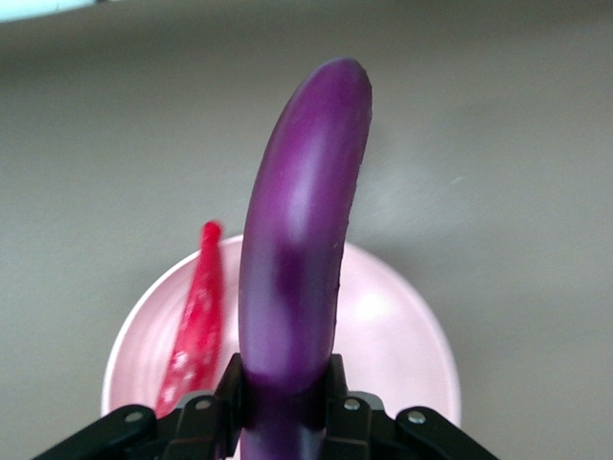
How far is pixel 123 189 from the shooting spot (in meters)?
0.24

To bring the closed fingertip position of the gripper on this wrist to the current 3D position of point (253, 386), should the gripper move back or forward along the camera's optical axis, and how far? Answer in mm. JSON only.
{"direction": "back", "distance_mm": 33}

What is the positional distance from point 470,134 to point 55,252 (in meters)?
0.28

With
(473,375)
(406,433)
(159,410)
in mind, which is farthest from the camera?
(473,375)

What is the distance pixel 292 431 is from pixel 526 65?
25.3cm

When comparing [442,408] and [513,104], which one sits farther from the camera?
[513,104]

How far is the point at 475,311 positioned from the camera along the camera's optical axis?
234 millimetres

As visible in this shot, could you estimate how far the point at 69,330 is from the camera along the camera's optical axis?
0.24 metres

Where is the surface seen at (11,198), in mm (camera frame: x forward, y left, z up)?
(240, 194, 23)

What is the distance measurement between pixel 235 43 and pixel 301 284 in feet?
0.63

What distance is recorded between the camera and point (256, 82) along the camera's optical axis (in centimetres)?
23.9

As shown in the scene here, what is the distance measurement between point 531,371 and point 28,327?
324 millimetres

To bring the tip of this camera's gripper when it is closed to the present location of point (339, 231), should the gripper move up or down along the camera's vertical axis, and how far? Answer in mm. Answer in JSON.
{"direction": "up", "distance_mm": 63}

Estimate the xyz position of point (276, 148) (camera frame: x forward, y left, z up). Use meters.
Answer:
(0.122, 0.011, 0.028)

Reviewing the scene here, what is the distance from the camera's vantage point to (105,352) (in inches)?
9.37

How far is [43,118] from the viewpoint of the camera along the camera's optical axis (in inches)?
9.48

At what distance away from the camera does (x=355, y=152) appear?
12.3 centimetres

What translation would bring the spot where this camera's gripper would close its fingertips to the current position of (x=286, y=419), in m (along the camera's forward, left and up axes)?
(-0.036, -0.002, -0.002)

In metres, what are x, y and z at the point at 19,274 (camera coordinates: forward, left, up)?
(0.239, 0.188, -0.026)

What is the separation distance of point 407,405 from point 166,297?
0.16 meters

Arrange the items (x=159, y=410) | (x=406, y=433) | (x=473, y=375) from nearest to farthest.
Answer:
1. (x=406, y=433)
2. (x=159, y=410)
3. (x=473, y=375)

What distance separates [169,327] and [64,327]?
0.252ft

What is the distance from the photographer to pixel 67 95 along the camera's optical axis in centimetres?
24.1

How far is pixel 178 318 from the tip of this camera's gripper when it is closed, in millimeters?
89

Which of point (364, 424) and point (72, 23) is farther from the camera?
point (72, 23)

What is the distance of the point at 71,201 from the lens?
9.43 inches

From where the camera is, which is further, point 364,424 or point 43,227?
point 43,227
